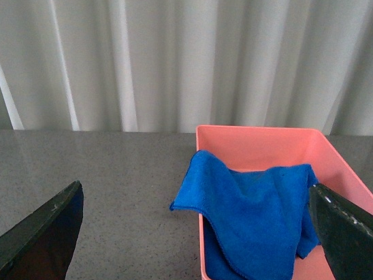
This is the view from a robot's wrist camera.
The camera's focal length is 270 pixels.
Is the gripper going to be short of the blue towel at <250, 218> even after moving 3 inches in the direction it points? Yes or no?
Yes
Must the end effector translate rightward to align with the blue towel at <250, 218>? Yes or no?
Yes
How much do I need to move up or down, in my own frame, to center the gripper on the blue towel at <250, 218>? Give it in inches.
Down: 9 inches
